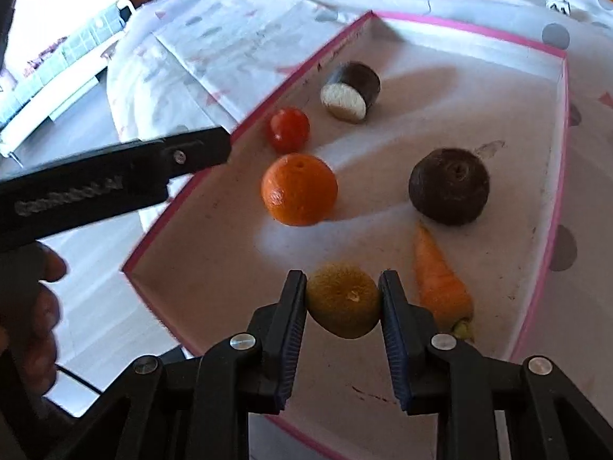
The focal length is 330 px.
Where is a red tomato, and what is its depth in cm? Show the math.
Location: (288, 129)
Endpoints: (267, 132), (310, 129)
Size in the image = √((310 - 267)² + (132 - 129)²) = 43 px
Actual size ≈ 2.8 cm
Distance from the camera = focal length × actual size / size in the image = 330 × 2.8 / 43 = 21.5 cm
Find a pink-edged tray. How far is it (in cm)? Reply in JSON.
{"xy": [558, 162], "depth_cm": 14.6}
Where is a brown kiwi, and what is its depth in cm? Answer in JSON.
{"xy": [342, 300], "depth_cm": 10.0}
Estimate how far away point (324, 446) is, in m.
0.090
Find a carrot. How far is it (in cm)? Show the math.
Location: (438, 279)
Endpoints: (417, 297), (455, 273)
Size in the image = √((455 - 417)² + (297 - 273)²) = 45 px
Actual size ≈ 2.0 cm
Distance from the camera = focal length × actual size / size in the image = 330 × 2.0 / 45 = 14.7 cm
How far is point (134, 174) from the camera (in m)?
0.084
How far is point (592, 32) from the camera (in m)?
0.226
